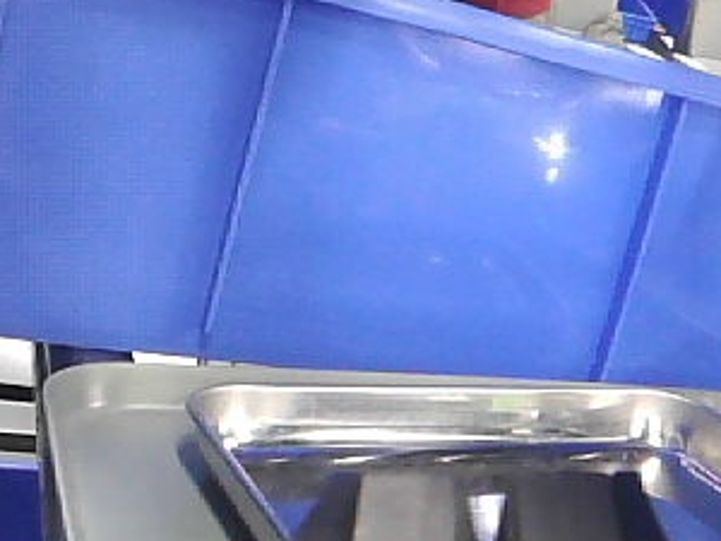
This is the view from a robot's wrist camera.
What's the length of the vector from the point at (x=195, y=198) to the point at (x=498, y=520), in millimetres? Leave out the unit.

412

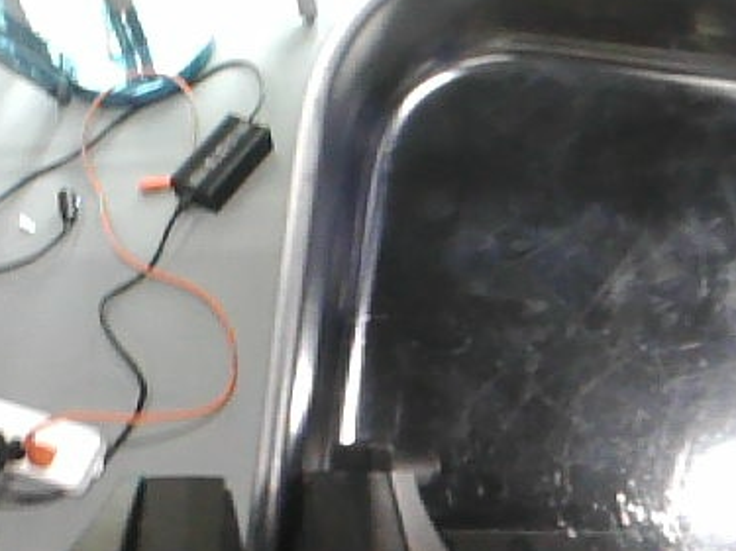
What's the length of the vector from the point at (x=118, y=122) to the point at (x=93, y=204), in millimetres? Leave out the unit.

196

